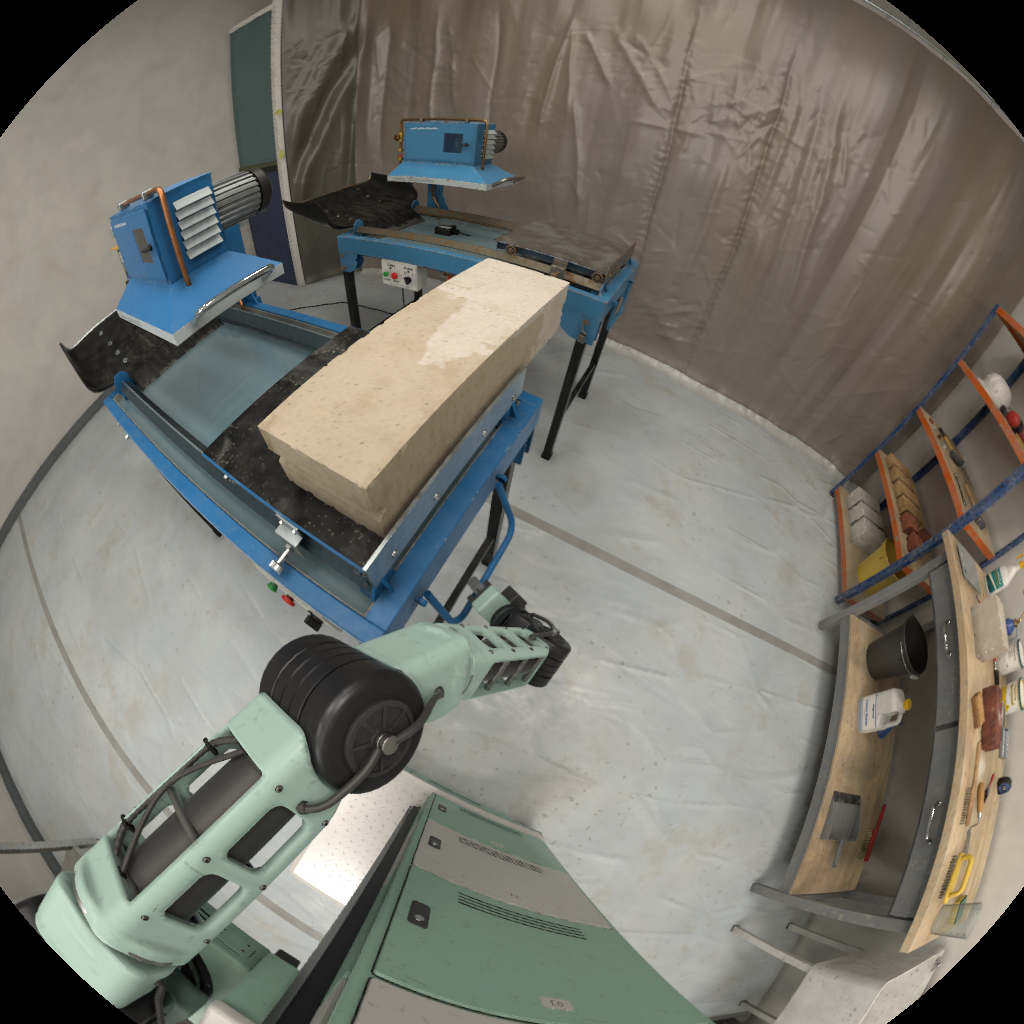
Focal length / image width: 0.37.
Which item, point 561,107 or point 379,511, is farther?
point 561,107

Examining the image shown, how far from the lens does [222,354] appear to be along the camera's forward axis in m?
0.813

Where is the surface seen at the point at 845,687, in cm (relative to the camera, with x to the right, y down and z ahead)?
(148.1, 77.9, 111.0)

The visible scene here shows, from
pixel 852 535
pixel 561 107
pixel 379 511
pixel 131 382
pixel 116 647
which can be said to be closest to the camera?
pixel 379 511

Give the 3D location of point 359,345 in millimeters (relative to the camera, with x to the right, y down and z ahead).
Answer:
(-231, -252, 511)

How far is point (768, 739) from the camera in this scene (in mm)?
1203

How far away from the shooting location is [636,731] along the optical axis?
3.985 feet

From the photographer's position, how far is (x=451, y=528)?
599 millimetres

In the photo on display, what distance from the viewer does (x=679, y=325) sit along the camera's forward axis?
2118mm

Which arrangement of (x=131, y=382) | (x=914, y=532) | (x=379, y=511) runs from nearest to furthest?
(x=379, y=511) → (x=131, y=382) → (x=914, y=532)

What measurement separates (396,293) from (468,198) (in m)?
0.918

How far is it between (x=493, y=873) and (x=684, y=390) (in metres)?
2.620

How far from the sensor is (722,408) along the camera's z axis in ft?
7.443

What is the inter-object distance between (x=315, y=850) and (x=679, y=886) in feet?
4.346

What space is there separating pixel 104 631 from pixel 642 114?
3766 millimetres

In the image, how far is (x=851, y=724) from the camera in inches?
39.72

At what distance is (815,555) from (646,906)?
2.000 meters

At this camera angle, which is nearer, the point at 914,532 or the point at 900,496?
the point at 914,532

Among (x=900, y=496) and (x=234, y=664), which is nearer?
(x=234, y=664)

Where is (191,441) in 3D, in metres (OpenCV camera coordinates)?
(-0.670, -0.147, 0.593)

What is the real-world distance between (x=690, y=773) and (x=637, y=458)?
59.28 inches

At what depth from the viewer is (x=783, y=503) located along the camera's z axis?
190.7 centimetres

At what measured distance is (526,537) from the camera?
1.584 metres
